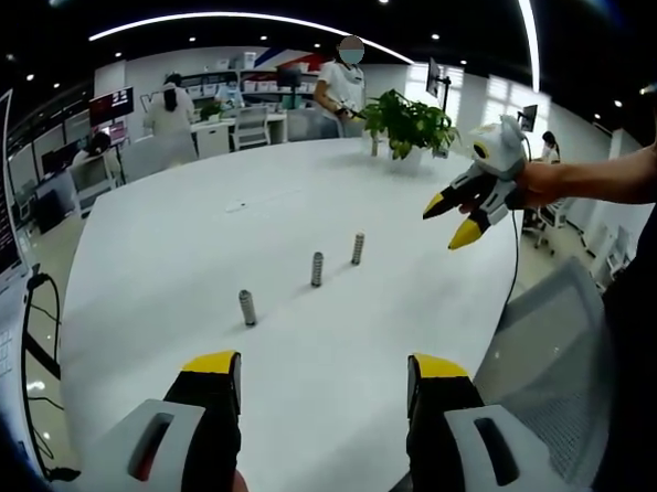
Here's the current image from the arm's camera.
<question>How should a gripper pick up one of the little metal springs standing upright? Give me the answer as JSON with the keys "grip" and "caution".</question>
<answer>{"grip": "close the fingertips gently around the middle of the spring's sides", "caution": "avoid bumping it, since it could tip over and roll away"}</answer>
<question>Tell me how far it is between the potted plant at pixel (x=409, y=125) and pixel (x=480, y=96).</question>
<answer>543.9 cm</answer>
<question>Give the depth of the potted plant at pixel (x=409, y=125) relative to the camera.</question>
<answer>72.4 cm</answer>
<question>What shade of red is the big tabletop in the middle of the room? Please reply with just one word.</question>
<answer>White</answer>
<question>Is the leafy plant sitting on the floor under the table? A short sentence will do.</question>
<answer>No, the leafy plant is on top of the table.</answer>
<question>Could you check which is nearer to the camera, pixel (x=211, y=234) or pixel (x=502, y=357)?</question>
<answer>pixel (x=502, y=357)</answer>
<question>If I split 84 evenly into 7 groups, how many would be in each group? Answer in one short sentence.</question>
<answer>Each group would have 12.</answer>
